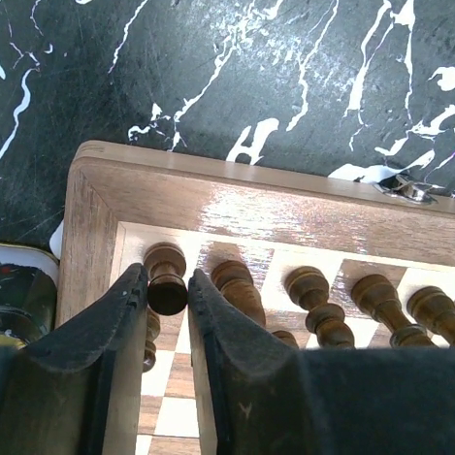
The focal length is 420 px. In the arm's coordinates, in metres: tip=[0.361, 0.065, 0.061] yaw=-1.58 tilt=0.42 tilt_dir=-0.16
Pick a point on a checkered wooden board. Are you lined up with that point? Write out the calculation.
Checkered wooden board: pixel (167, 428)
Spot straight below the gripper: (166, 275)
Error right in the picture ≈ 0.001 m
Error up in the picture ≈ -0.108 m
Picture right, in the arm's axes = (cos(yaw), sin(yaw)) = (cos(-1.58), sin(-1.58)) = (-0.009, -1.000)
Picture up, in the arm's axes = (-sin(yaw), cos(yaw)) = (1.000, -0.009)
Move = error right * picture right + error up * picture up = 0.001 * (-0.009, -1.000) + (-0.108) * (1.000, -0.009) = (-0.108, 0.000) m
Goal = tip + move = (0.361, 0.065) + (-0.108, 0.000) = (0.253, 0.065) m
Length of the move = sqrt((-0.108)^2 + 0.000^2) = 0.108 m
Lined up (within 0.02 m)? 0.108 >= 0.02, so no
